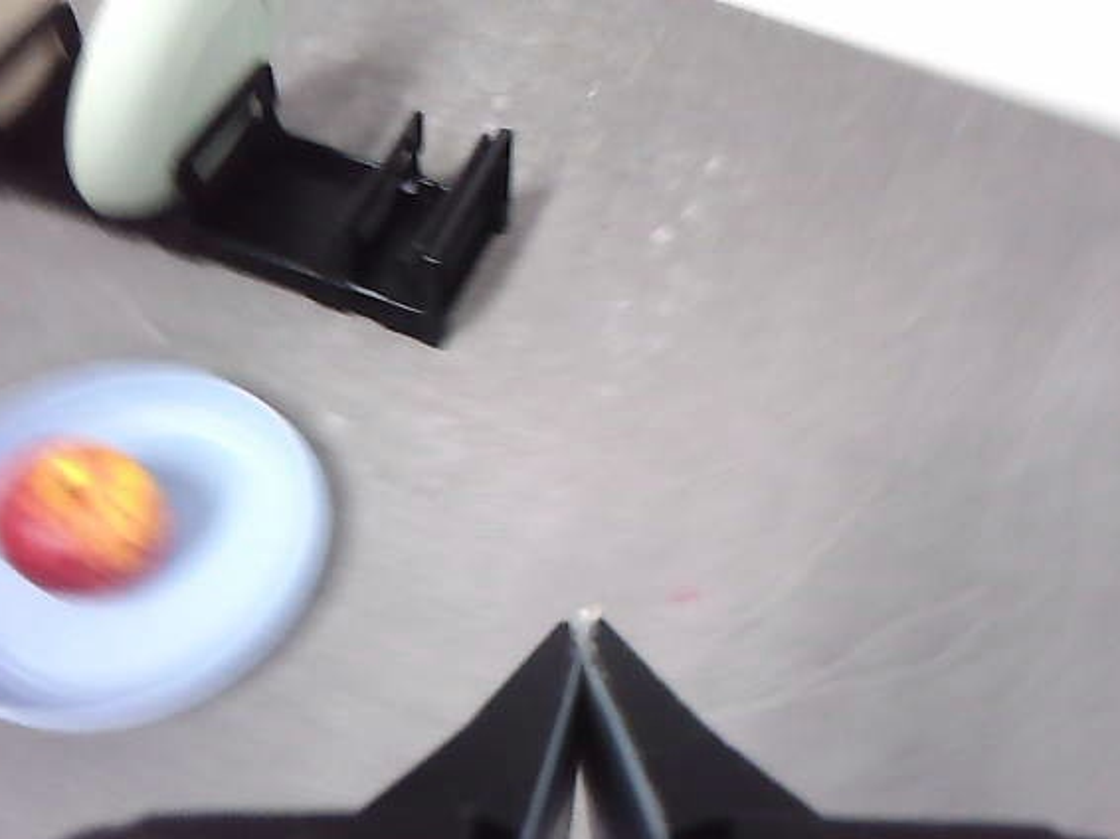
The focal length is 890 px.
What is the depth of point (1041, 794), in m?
0.476
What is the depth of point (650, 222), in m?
0.639
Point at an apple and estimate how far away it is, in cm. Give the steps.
Location: (76, 515)
Edges: (78, 440), (78, 594)
Span in pixels = 594 - 440 = 154 px
True span ~ 7.2 cm
Distance from the camera = focal length * true span / span in pixels = 890 * 7.2 / 154 = 41.6 cm
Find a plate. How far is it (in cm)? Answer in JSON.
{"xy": [216, 574], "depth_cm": 47.4}
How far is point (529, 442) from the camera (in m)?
0.539
